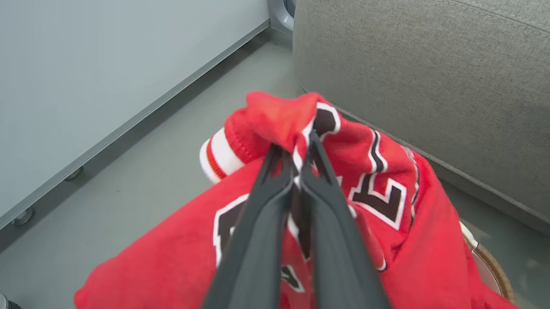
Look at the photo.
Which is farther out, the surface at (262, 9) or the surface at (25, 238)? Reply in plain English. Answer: Farther: the surface at (262, 9)
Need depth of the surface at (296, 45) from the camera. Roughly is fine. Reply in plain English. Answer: The camera is 48 cm from the surface at (296, 45).
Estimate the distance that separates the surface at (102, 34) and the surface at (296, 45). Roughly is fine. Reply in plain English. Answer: About 31 cm, straight-line.
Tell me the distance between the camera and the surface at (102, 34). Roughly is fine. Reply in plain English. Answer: Around 45 cm.
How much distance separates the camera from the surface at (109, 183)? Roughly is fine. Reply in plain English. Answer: It's roughly 60 cm from the lens.
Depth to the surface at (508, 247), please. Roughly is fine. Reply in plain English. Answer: I'd say 46 cm.
